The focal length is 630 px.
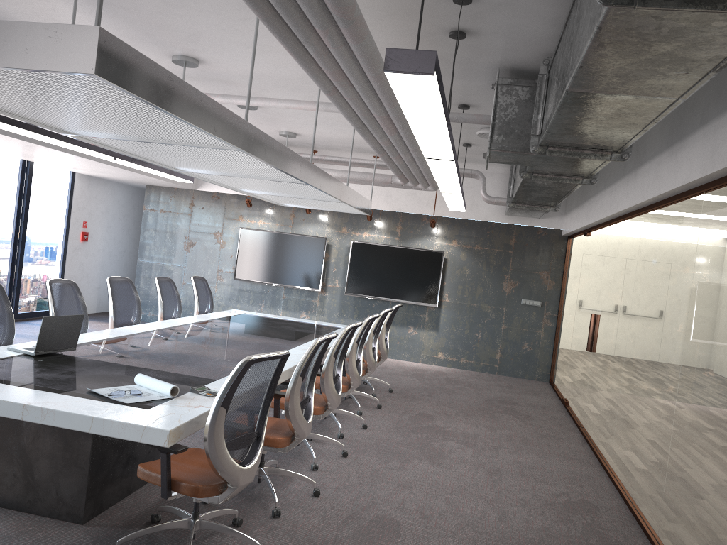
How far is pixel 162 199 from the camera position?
38.2ft

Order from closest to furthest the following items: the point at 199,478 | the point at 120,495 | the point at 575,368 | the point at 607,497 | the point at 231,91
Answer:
the point at 199,478 → the point at 120,495 → the point at 607,497 → the point at 231,91 → the point at 575,368

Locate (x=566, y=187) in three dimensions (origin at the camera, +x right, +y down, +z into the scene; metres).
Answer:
(2.13, -0.89, 6.62)

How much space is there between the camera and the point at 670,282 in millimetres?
4659

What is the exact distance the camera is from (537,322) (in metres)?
10.5

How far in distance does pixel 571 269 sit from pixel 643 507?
5450 millimetres

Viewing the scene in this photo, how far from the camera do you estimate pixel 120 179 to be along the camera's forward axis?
1131 centimetres

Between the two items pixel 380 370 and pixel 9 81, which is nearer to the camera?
pixel 9 81

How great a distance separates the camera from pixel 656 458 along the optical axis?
447 centimetres

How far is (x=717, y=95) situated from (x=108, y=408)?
393 centimetres

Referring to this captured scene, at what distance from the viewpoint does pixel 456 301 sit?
10.7m

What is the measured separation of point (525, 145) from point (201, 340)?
11.0ft

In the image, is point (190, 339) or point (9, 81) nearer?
point (9, 81)

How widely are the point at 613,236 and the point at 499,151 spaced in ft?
8.21

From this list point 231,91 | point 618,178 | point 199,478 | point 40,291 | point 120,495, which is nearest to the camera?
point 199,478

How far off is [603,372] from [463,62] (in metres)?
3.54

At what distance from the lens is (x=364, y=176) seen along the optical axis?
30.0ft

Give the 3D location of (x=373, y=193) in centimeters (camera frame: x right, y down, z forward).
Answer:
(18, -137, 1094)

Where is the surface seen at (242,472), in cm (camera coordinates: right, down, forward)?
(-62, 103, 324)

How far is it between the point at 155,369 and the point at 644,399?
372 cm

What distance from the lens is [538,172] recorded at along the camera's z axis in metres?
5.84

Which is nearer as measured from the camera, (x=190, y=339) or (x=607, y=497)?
(x=607, y=497)

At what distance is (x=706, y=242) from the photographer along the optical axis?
13.2ft
